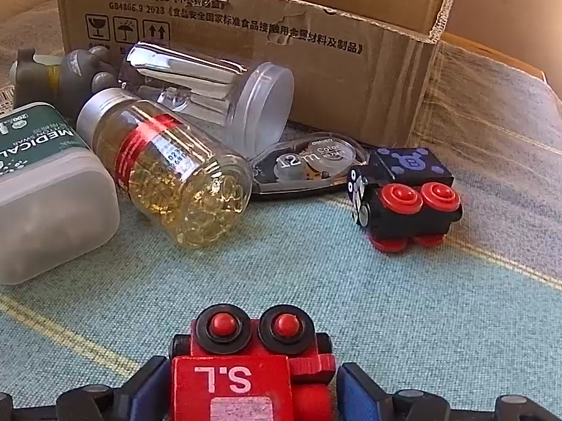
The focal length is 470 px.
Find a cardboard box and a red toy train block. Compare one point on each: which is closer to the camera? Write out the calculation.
Cardboard box: pixel (357, 28), depth ≈ 21.7 cm
Red toy train block: pixel (248, 382), depth ≈ 12.2 cm
Depths: 12.2 < 21.7
Closer: red toy train block
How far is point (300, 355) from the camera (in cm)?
13.3
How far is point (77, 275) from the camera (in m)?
0.193
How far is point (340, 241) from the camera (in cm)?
22.0
